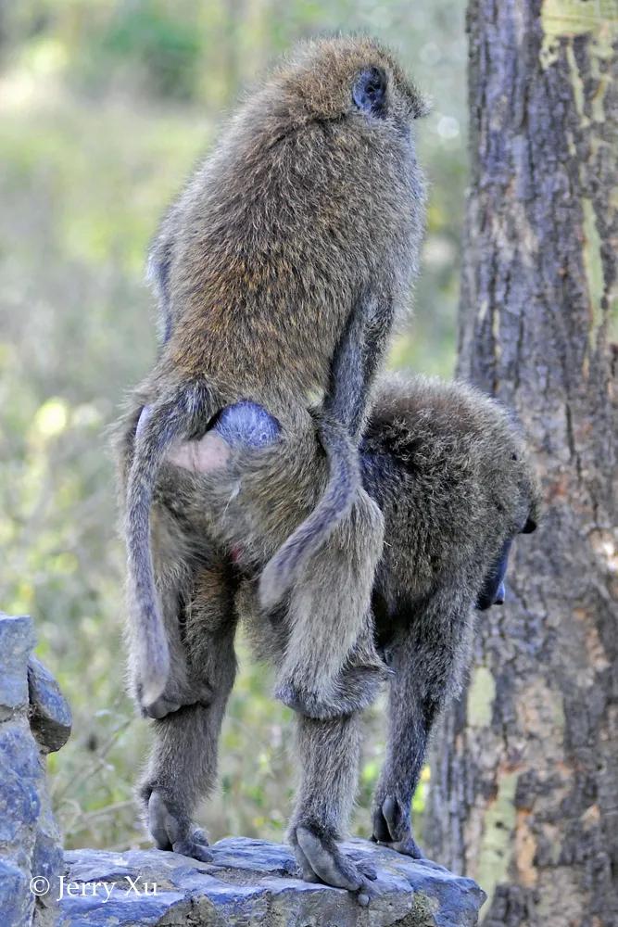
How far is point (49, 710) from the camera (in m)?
6.855
